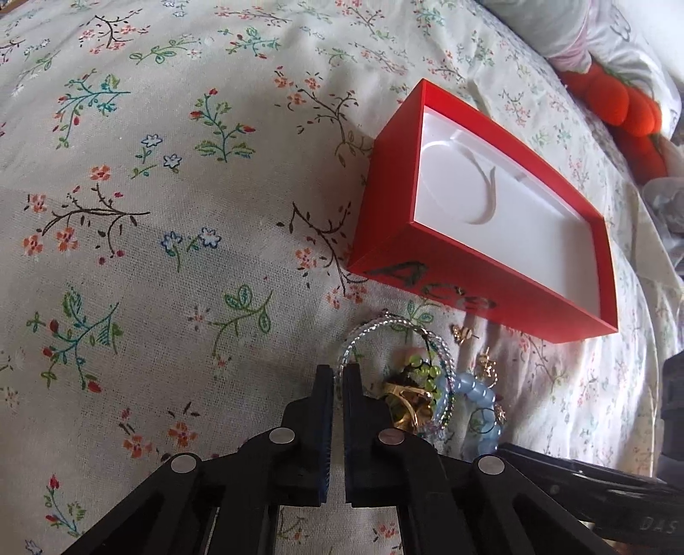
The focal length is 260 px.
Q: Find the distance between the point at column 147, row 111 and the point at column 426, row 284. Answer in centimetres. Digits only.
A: 16.6
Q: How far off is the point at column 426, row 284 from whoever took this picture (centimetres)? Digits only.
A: 14.7
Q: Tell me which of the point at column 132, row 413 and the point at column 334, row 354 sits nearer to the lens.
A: point at column 132, row 413
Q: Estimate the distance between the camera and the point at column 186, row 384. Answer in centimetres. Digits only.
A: 10.4
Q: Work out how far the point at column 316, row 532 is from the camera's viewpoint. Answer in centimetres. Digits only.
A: 10.3
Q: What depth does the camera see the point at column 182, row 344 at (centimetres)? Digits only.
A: 10.8
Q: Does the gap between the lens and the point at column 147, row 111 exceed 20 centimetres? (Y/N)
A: N
